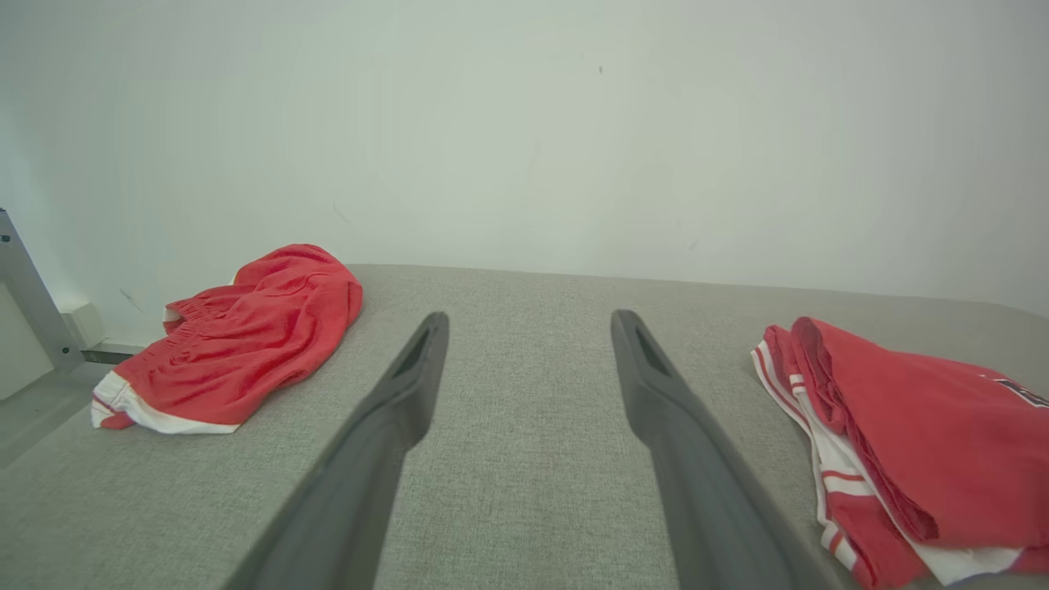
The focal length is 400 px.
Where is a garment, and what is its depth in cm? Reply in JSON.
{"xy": [256, 330], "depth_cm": 31.1}
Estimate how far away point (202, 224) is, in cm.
65.5
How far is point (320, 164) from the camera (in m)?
0.611
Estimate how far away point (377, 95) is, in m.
0.567
